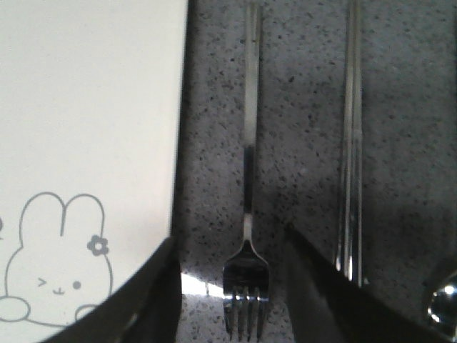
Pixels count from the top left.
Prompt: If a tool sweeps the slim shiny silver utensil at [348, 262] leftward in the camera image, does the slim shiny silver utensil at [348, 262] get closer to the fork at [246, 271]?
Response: yes

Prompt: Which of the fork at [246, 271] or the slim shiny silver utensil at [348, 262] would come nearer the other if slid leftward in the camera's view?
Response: the slim shiny silver utensil

